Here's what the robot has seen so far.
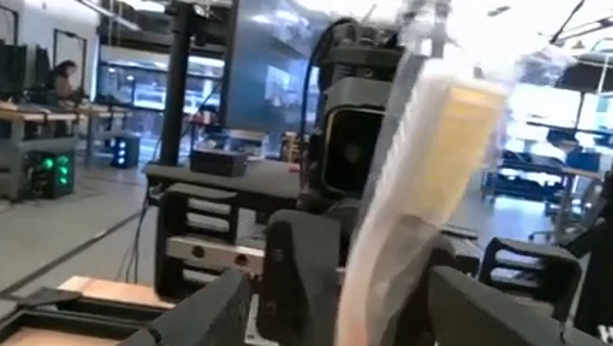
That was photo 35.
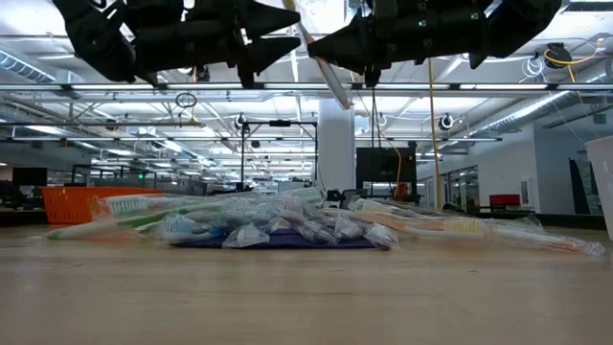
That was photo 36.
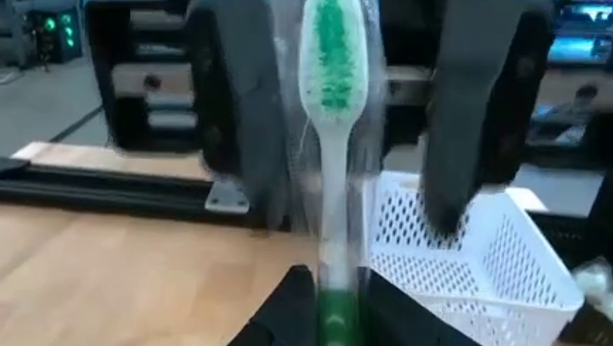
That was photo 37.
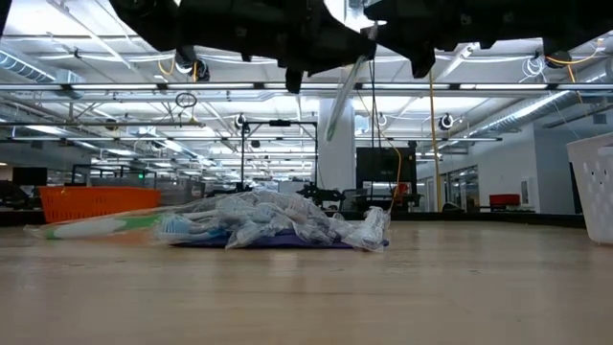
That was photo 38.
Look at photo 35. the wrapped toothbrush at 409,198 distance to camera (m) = 0.10
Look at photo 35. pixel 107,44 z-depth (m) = 5.33
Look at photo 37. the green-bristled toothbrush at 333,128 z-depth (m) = 0.10
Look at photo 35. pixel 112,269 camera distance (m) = 3.01
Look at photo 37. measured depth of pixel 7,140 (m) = 2.73
